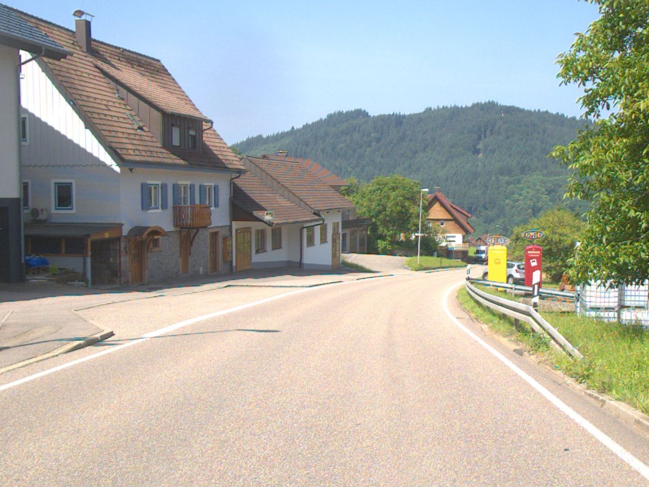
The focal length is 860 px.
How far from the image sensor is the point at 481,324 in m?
20.3

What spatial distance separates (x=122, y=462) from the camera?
633cm

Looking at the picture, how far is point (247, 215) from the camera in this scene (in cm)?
5333

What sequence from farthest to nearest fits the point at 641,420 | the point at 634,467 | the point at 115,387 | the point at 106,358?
the point at 106,358
the point at 115,387
the point at 641,420
the point at 634,467

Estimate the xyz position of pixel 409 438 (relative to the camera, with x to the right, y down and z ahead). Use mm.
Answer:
(719, 1562, 7199)

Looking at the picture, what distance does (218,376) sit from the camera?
423 inches

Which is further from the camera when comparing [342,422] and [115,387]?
[115,387]

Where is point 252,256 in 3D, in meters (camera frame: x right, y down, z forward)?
(-4.73, 0.80, 57.14)

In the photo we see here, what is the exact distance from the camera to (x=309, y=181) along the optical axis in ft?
238

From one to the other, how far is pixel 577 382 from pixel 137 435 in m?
5.68

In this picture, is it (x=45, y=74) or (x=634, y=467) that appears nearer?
(x=634, y=467)

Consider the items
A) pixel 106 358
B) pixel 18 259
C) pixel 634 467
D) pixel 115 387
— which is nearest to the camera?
pixel 634 467

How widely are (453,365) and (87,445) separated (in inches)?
255

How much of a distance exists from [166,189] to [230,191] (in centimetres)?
912

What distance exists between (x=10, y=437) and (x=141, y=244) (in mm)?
35668

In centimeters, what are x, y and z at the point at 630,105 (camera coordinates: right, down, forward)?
(459, -198, 1262)

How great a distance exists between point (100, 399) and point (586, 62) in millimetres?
9034

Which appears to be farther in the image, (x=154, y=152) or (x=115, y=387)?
(x=154, y=152)

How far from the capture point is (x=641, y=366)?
10.1 m

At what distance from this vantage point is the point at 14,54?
33.8 m

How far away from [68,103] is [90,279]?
8.38m

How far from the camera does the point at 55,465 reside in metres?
6.20

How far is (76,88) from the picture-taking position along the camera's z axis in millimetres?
39981
